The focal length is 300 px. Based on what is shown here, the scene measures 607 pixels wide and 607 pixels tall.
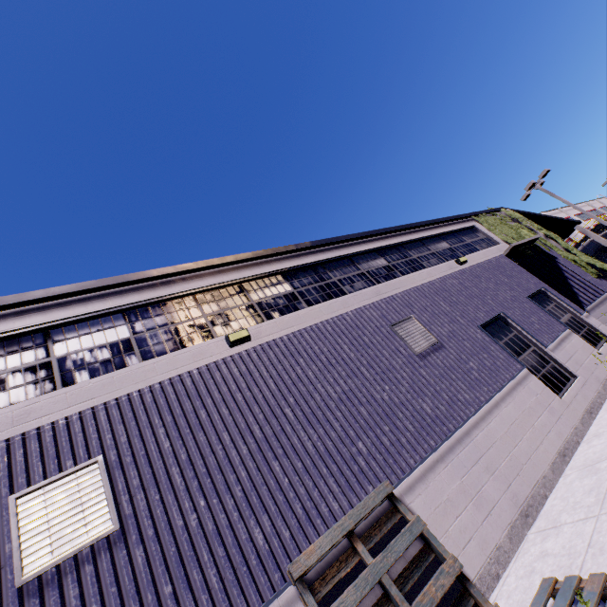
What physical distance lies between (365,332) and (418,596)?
4673 millimetres

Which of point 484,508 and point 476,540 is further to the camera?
point 484,508

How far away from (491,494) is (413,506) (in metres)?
1.63

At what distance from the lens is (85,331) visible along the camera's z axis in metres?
5.76

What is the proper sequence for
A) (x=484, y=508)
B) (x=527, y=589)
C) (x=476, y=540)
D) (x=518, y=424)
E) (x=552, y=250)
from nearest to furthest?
(x=527, y=589) < (x=476, y=540) < (x=484, y=508) < (x=518, y=424) < (x=552, y=250)

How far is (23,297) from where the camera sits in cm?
560

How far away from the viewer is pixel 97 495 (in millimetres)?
4008

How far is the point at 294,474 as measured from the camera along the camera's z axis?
481 cm

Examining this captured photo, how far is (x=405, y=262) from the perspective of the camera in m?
10.5

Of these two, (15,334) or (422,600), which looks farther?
(15,334)

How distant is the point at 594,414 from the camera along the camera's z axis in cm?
746

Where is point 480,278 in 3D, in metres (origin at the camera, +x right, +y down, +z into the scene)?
(6.29, -0.89, 10.79)

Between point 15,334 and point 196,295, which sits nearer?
point 15,334

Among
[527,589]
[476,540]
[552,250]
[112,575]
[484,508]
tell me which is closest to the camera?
[112,575]

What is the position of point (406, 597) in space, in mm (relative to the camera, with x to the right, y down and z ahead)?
(1391, 3980, 4102)

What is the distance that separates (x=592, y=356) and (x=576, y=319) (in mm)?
2141

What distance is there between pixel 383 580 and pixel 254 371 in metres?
3.60

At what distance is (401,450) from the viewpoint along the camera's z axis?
554 cm

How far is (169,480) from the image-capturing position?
4.34 m

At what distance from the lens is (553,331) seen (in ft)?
31.5

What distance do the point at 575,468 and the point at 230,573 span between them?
655 cm

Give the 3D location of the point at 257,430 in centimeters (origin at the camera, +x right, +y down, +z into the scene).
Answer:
(-78, 215, 515)

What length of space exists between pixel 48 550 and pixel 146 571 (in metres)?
1.15
